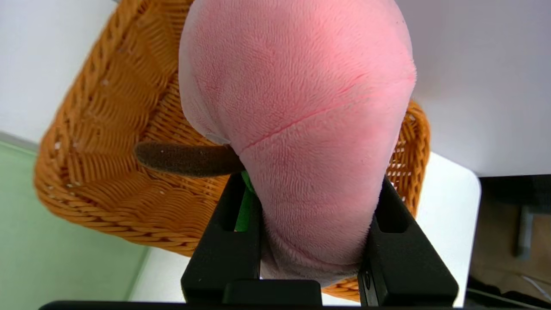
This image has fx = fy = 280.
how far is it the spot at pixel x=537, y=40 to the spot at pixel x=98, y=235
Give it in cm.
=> They're about 37 centimeters apart.
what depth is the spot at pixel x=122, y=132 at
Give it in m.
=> 0.24 meters or so.
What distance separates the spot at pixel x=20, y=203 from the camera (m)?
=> Close to 0.24 meters.
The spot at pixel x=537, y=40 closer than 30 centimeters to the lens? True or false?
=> true
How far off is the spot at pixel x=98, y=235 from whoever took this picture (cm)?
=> I'd say 25 centimeters.
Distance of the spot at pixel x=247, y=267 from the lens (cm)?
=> Looks like 7 centimeters.
